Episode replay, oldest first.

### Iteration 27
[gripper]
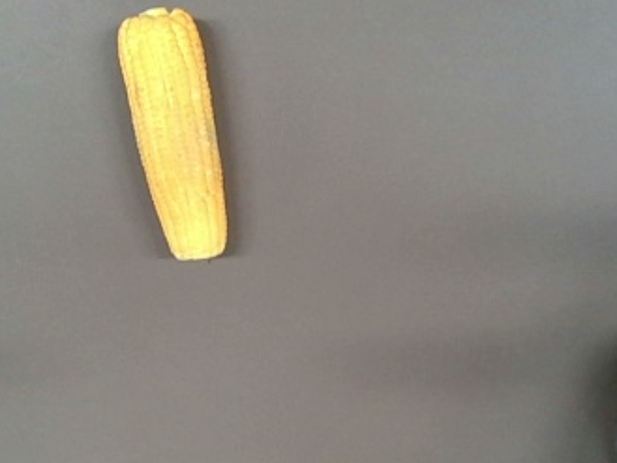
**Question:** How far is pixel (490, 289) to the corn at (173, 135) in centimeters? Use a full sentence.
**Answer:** The segment joining pixel (490, 289) and the corn at (173, 135) has a length of 24.5 centimetres.

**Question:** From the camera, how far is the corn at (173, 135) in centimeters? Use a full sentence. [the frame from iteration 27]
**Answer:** Looking through the camera, the corn at (173, 135) is about 44.0 centimetres away.

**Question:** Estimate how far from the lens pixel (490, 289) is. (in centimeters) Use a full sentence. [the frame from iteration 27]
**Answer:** Relative to the camera, pixel (490, 289) sits at a depth of 51.9 centimetres.


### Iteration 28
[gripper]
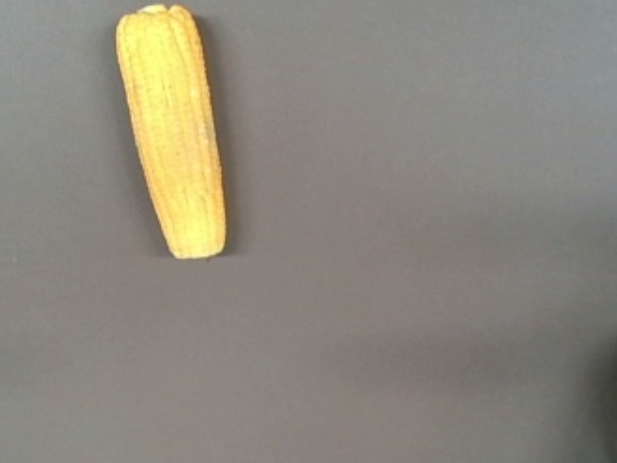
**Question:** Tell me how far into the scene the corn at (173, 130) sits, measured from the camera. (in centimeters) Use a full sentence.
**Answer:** The corn at (173, 130) has a depth from the camera of 43.6 centimetres.

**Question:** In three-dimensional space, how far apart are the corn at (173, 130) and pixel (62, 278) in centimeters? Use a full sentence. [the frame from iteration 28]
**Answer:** The real-world distance between the corn at (173, 130) and pixel (62, 278) is approximately 14.3 centimetres.

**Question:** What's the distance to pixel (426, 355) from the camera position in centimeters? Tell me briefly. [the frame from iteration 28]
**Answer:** The distance between the lens and pixel (426, 355) is 52.4 centimetres.

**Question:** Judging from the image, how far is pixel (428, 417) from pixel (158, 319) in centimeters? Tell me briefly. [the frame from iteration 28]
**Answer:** The 3D distance between pixel (428, 417) and pixel (158, 319) comes to 21.1 centimetres.

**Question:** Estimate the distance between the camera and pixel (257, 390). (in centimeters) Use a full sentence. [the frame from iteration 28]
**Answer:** As far as I can tell, pixel (257, 390) is 52.2 centimetres from the camera.

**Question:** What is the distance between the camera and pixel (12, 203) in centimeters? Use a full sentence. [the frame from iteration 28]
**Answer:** Seen from the camera, pixel (12, 203) lies at a depth of 48.2 centimetres.

